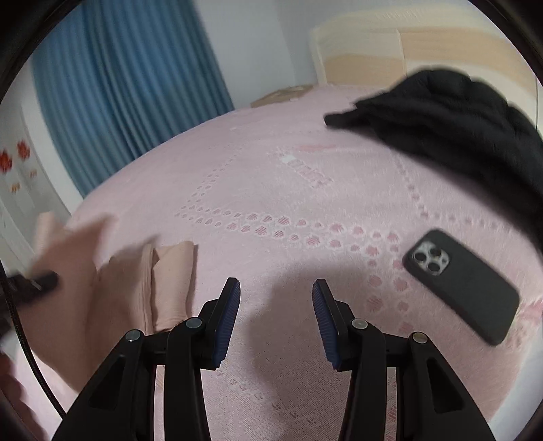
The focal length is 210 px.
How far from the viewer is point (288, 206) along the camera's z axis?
1.037 feet

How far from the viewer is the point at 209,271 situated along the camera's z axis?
258 mm

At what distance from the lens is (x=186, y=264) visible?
0.262 metres

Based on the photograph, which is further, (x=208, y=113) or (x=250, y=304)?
(x=208, y=113)

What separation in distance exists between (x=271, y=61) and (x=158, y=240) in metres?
2.260

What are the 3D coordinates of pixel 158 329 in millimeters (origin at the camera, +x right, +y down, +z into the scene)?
(-132, 111, 191)

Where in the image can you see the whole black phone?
(461, 288)

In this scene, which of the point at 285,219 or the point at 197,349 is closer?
the point at 197,349

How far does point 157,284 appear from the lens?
0.809 ft

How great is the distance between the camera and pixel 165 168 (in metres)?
0.698

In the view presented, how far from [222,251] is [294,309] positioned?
13.5 centimetres

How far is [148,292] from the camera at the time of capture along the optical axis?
0.232 m

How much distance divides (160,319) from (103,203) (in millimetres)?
843

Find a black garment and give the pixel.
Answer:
[451,125]

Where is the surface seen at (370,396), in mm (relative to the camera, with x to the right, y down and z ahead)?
(27, 47, 40)

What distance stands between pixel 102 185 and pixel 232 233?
142.3 centimetres

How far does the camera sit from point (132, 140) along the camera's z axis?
154.9 cm

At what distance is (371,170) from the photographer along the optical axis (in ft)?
1.100

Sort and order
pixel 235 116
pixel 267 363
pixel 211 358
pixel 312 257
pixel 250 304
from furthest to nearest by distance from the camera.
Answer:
pixel 235 116
pixel 312 257
pixel 250 304
pixel 267 363
pixel 211 358
